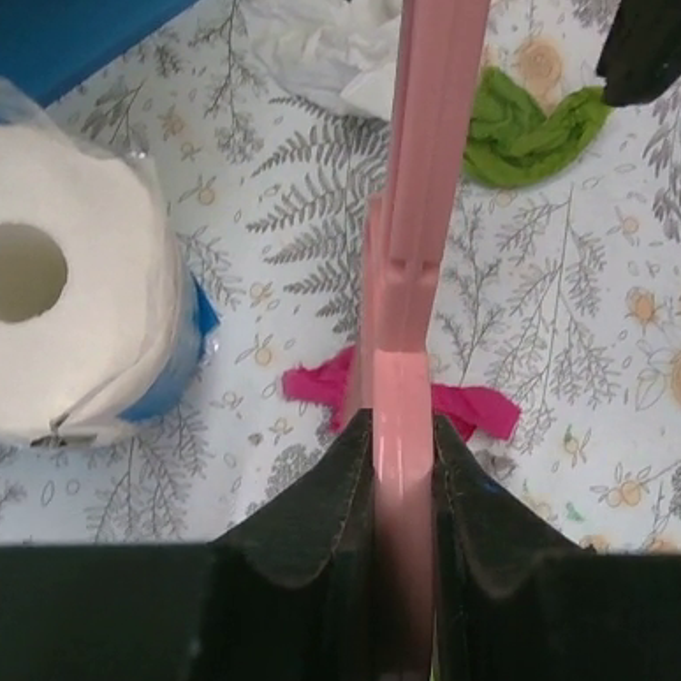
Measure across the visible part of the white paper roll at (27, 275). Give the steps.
Real size ≈ 11.2 cm
Opposite edges: (27, 127), (27, 444)
Apparent size = 444 - 127 = 317 px
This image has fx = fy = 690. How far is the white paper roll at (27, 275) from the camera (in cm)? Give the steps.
Distance from the camera = focal length × real size / apparent size = 690 × 11.2 / 317 = 24.4 cm
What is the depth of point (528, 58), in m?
0.403
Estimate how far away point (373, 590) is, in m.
0.103
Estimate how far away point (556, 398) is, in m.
0.374
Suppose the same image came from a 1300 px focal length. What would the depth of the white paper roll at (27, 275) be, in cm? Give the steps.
Distance from the camera = focal length × real size / apparent size = 1300 × 11.2 / 317 = 45.9 cm
